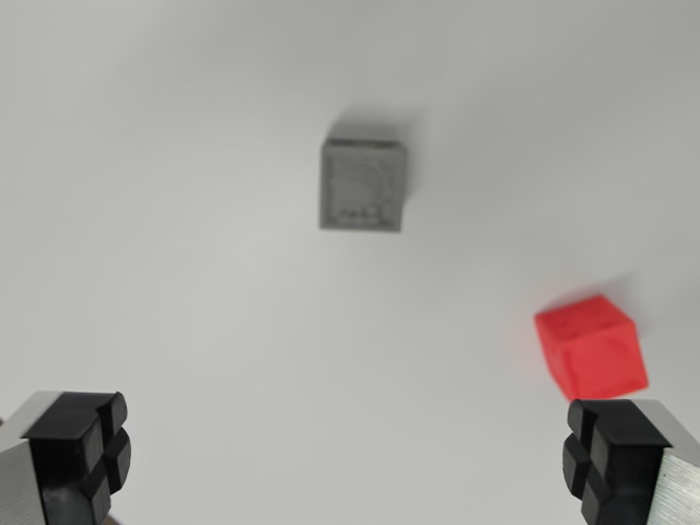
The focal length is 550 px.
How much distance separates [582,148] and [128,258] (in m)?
0.344

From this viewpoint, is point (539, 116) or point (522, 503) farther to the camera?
point (522, 503)

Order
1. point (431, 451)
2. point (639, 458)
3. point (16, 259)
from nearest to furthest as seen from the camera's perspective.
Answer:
1. point (639, 458)
2. point (16, 259)
3. point (431, 451)

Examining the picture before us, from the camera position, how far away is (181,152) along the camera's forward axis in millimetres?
399

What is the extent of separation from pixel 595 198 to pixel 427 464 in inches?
10.10

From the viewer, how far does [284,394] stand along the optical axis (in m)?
0.457

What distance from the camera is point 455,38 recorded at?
1.227 ft

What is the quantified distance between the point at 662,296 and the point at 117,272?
16.43 inches

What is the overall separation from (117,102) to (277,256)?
15.4 cm

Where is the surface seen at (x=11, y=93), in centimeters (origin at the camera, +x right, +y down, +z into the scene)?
(-24.1, -11.9, 38.7)

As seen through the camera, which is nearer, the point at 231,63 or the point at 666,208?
the point at 231,63

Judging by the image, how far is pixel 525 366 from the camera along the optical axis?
1.463ft

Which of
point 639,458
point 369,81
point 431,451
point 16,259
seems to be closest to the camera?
point 639,458

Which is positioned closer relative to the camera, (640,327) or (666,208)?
(666,208)

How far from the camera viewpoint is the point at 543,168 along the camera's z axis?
0.399 meters

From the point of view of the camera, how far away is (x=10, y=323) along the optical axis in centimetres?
44.1

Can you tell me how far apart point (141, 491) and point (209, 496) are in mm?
59

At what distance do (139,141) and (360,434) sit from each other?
288 millimetres

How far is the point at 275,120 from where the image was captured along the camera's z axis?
0.392 metres

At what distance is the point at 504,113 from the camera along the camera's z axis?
388 mm

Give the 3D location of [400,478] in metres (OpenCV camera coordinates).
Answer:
(0.036, 0.185, 0.480)

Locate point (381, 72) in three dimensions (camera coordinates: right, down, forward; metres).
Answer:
(0.015, -0.131, 0.381)

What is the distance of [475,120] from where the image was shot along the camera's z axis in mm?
390
